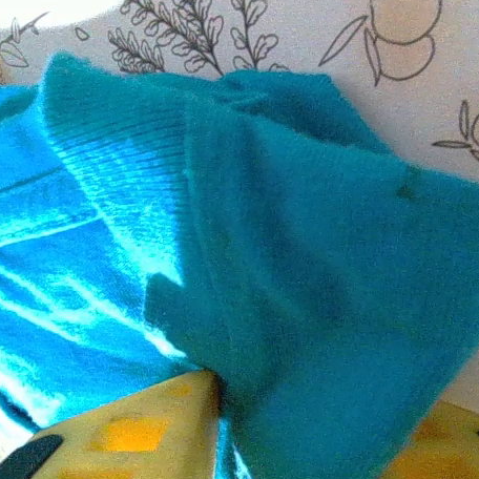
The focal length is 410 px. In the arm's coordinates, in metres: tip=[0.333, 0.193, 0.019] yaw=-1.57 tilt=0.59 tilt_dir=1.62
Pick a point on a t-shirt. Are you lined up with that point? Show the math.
T-shirt: at (291, 253)
Going straight down, the gripper lands at: (267, 388)
Gap right in the picture ≈ 0.007 m
Gap up in the picture ≈ 0.040 m
Picture right, in the arm's axes = (cos(yaw), sin(yaw)) = (cos(-1.57), sin(-1.57)) = (0.001, -1.000)
Picture up, in the arm's axes = (-sin(yaw), cos(yaw)) = (1.000, 0.001)
Move = gap right * picture right + gap up * picture up = 0.007 * (0.001, -1.000) + 0.040 * (1.000, 0.001) = (0.040, -0.007) m
Target = tip + move = (0.333, 0.193) + (0.040, -0.007) = (0.373, 0.186) m
Length of the move = sqrt(0.040^2 + (-0.007)^2) = 0.041 m
Lined up (within 0.02 m)? 0.041 >= 0.02, so no
